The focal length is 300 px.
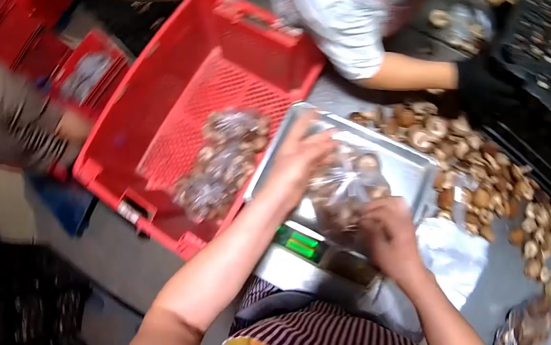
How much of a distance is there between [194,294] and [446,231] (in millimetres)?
527

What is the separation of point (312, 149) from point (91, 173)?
55.9 centimetres

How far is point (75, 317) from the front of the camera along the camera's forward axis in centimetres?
131.5

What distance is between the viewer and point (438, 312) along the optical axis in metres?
0.353

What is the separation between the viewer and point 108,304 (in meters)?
1.366

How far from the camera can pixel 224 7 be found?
70.7 centimetres

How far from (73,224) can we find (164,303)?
1.712 metres

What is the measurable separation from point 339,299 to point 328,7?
0.596 metres

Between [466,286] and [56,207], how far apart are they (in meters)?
2.190

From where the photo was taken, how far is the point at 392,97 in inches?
27.17

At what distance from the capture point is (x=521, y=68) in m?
0.358

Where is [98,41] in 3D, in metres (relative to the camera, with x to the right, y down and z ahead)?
(-1.093, -0.785, 1.489)

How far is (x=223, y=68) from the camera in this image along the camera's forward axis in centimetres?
99.8

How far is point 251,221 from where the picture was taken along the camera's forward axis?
40.8cm

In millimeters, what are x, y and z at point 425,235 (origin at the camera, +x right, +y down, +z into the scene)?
(318, 138, 571)

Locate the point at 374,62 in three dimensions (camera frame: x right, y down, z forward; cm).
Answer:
(19.5, -21.0, 53.4)

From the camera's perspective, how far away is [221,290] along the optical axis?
0.381 metres
